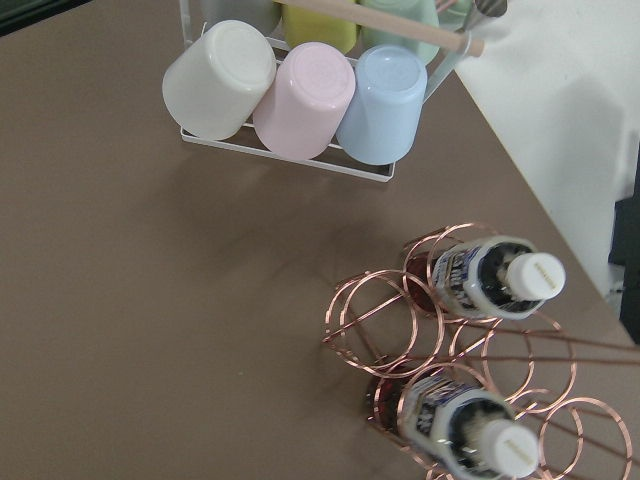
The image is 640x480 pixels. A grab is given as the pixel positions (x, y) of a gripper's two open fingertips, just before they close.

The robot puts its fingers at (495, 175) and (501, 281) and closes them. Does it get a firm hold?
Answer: No

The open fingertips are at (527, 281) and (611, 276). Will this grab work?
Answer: No

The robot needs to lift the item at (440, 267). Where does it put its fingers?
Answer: [[509, 220], [525, 330]]

